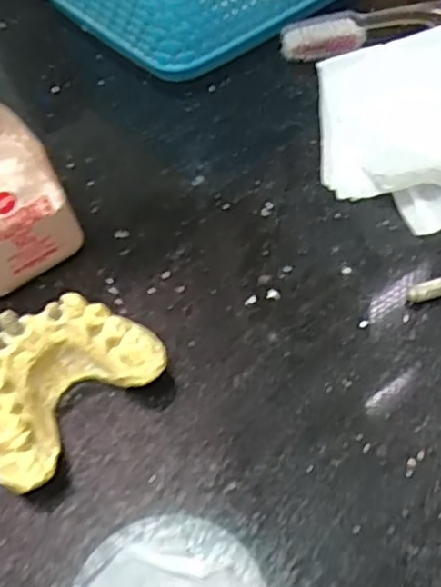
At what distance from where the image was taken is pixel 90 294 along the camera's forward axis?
0.757 feet

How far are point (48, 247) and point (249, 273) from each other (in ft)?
0.227

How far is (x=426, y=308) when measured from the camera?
0.673 ft

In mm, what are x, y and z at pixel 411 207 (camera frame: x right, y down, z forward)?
(70, -32, 232)

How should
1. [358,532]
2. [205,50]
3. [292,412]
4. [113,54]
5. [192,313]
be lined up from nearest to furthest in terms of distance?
1. [358,532]
2. [292,412]
3. [192,313]
4. [205,50]
5. [113,54]

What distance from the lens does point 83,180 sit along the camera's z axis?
266mm

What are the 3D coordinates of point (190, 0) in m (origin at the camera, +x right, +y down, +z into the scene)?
(-0.012, -0.122, 0.272)

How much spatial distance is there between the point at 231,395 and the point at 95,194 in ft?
0.349

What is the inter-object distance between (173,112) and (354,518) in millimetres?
190

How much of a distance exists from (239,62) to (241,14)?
0.021 metres

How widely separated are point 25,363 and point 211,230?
3.25 inches

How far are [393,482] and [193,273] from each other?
99mm

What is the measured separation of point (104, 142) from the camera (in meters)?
0.278

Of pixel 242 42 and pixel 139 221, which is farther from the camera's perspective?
pixel 242 42

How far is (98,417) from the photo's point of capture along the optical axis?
0.200 m

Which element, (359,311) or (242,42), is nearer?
(359,311)

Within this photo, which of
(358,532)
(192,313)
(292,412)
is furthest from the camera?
(192,313)

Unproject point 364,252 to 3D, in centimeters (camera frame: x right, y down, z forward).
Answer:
(5.1, -1.5, 22.5)

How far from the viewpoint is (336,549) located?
0.166 metres

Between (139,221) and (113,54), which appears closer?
(139,221)

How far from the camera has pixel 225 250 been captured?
0.234 metres

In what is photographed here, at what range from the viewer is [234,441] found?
189 millimetres

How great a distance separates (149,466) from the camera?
0.188 meters
